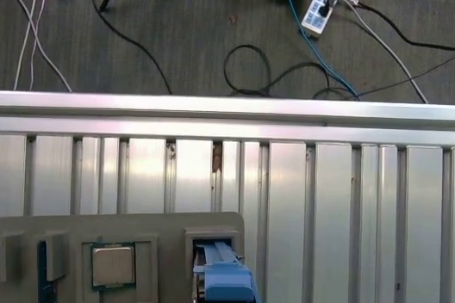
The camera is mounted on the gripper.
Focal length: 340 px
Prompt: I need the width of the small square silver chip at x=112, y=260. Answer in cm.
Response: 3.1 cm.

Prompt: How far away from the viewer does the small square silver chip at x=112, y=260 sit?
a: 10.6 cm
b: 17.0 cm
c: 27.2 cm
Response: c

